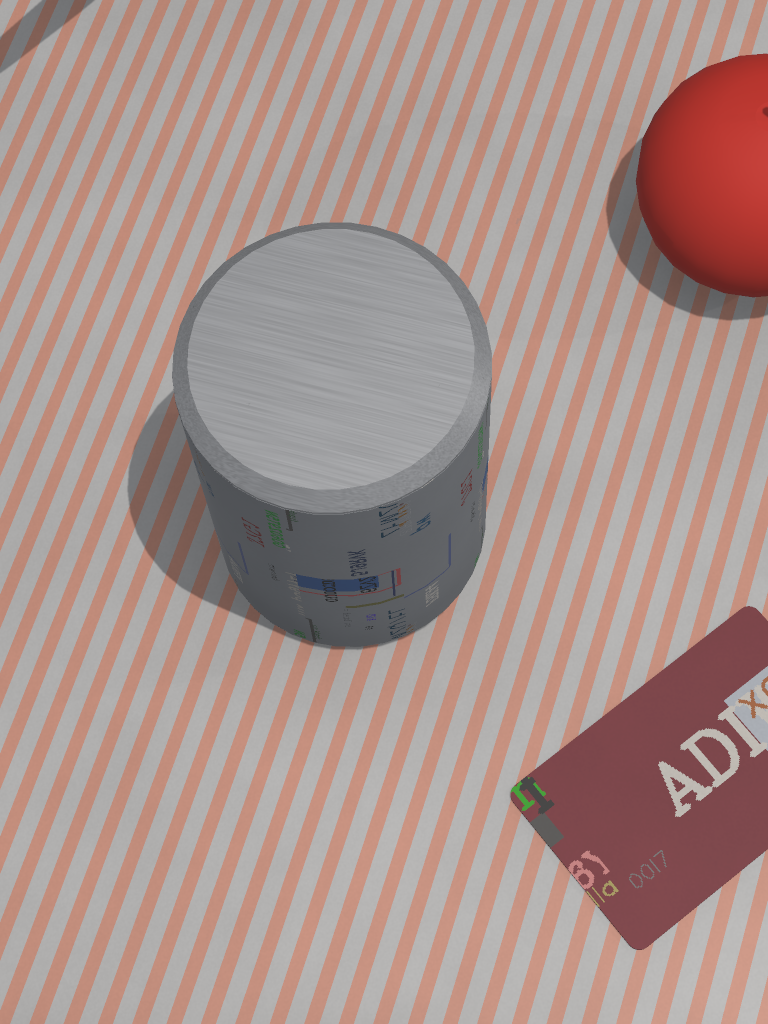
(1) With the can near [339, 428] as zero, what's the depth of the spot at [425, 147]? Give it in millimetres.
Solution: 152 mm
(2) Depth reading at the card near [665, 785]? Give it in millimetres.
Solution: 538 mm
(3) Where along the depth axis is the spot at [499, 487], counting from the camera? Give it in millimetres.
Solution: 571 mm
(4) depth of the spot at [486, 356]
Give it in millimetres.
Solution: 468 mm
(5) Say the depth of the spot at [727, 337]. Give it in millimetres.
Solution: 585 mm
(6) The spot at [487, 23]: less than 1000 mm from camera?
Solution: yep
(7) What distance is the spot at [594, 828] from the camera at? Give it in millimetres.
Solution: 535 mm
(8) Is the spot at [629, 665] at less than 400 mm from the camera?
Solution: nope
